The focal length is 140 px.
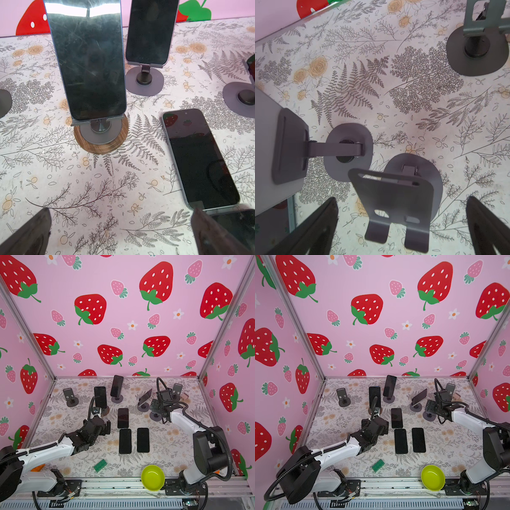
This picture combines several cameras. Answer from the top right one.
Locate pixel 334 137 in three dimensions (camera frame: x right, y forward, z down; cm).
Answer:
(-7.4, 24.2, 1.5)

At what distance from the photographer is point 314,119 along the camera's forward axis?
264 mm

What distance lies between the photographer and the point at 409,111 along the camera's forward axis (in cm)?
20.8

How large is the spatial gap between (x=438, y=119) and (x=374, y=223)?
139 millimetres

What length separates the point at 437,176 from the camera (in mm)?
179

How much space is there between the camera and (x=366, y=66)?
249 millimetres

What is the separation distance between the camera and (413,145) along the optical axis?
0.648ft

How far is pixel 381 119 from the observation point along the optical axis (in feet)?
0.726

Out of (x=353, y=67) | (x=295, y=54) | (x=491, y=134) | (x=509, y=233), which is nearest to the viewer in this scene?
(x=509, y=233)

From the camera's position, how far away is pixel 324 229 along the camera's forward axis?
0.285 feet

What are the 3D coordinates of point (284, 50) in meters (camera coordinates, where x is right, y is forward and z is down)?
(-0.201, 0.325, -0.151)

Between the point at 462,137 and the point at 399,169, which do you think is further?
the point at 399,169

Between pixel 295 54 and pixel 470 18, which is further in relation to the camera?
pixel 295 54

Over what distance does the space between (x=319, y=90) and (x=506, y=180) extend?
0.307 meters

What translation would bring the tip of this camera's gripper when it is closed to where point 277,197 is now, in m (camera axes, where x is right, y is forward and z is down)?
(-0.091, 0.028, 0.002)

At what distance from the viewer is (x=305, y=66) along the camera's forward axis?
295 mm

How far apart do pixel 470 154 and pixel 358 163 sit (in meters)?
0.157

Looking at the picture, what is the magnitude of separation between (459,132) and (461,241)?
12.1cm

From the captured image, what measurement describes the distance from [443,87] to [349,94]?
6.00 inches

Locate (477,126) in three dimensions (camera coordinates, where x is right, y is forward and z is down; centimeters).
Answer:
(12.5, 17.2, -0.1)

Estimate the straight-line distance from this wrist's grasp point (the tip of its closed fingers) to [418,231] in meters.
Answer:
0.056

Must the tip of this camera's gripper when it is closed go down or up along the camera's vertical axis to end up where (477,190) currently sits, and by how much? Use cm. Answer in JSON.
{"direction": "down", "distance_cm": 2.3}

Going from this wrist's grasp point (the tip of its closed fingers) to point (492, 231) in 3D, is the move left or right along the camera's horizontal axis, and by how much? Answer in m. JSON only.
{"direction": "right", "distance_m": 0.040}

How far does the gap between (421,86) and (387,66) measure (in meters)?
0.069

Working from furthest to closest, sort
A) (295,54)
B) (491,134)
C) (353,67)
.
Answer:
(295,54) > (353,67) > (491,134)

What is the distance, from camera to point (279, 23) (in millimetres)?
358
